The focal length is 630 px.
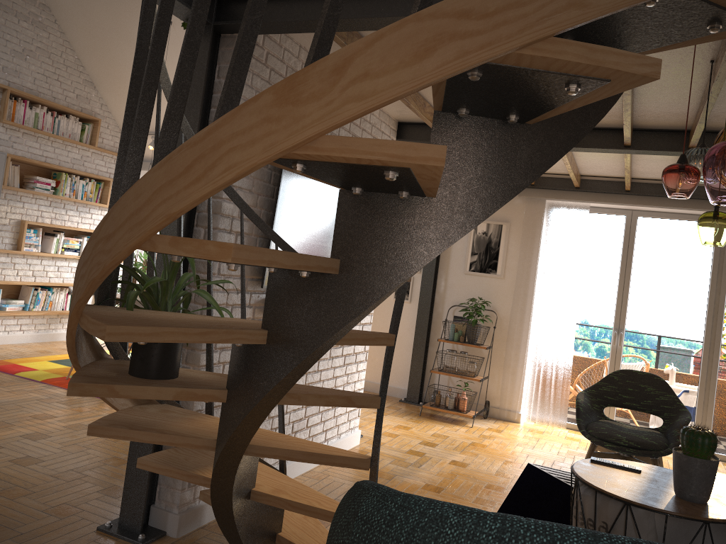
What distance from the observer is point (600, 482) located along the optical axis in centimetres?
248

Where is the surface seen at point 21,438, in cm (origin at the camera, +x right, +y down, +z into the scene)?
(-212, 120, 391)

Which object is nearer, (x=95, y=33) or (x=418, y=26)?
(x=418, y=26)

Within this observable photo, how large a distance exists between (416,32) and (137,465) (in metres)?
2.19

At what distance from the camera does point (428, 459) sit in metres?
4.61

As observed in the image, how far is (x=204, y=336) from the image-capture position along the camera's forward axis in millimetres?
1666

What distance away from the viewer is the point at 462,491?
13.1 ft

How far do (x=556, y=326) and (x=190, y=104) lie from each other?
450 centimetres

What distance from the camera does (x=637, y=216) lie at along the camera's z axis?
20.4 ft

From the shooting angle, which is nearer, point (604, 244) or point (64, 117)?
point (604, 244)

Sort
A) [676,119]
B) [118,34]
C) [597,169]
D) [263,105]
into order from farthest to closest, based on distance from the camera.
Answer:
[118,34] > [597,169] > [676,119] > [263,105]

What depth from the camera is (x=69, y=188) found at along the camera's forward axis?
7.51 meters

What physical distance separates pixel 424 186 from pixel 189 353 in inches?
73.3

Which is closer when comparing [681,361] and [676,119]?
[676,119]

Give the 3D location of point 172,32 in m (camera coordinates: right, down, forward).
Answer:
(-2.00, -2.24, 6.61)

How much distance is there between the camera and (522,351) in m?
6.24

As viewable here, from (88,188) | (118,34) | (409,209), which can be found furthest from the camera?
(88,188)

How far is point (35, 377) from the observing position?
17.9ft

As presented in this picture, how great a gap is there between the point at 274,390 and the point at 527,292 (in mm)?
4919

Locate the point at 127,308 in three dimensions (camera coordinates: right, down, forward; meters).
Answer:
(-0.70, 0.19, 1.85)

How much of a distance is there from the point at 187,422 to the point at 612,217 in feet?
16.8

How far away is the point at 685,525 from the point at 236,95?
242cm

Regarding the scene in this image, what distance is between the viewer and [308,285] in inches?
67.7
